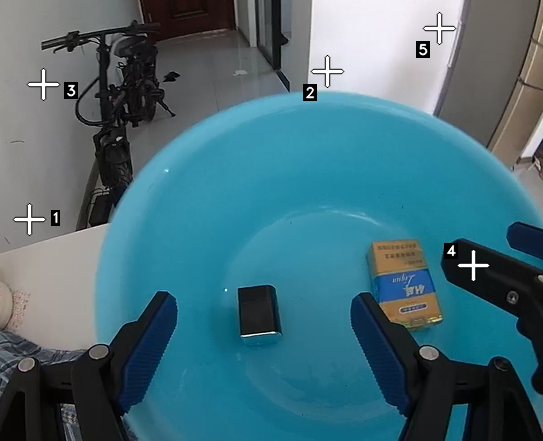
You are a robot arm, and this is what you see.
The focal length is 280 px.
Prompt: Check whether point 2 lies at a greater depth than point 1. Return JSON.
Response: {"estimate": true}

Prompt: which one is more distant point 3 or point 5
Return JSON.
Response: {"estimate": "point 5"}

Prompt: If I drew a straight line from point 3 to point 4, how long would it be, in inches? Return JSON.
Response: {"estimate_in": 57.9}

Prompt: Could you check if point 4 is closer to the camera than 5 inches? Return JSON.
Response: {"estimate": true}

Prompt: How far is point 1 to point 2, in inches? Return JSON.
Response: {"estimate_in": 59.2}

